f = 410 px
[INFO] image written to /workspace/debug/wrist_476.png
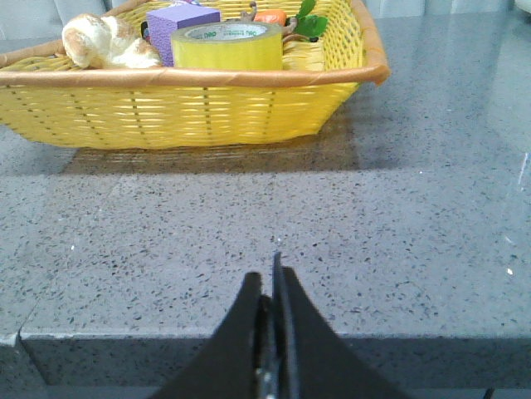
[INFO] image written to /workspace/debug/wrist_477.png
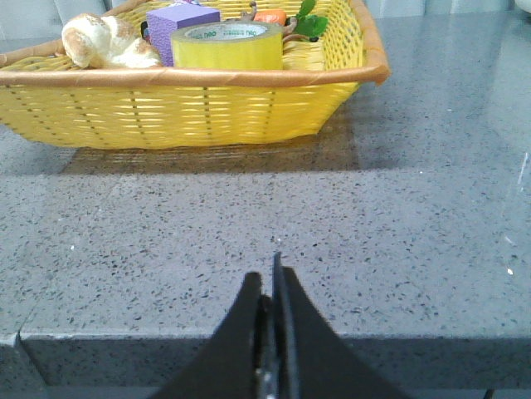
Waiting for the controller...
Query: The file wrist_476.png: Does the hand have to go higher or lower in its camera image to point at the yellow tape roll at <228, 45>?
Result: up
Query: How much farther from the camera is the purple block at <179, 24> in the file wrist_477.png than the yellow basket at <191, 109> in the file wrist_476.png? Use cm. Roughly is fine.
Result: 17 cm
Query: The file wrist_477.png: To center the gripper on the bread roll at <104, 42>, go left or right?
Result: left
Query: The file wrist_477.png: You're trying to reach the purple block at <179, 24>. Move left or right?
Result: left
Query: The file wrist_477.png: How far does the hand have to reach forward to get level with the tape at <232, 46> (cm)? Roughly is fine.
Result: 28 cm
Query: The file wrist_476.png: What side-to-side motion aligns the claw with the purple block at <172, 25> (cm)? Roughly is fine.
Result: 10 cm to the left
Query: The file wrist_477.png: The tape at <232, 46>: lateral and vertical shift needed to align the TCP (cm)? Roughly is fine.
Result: 3 cm to the left, 6 cm up
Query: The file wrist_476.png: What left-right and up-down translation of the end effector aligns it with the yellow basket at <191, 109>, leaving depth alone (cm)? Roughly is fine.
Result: 5 cm to the left, 3 cm up
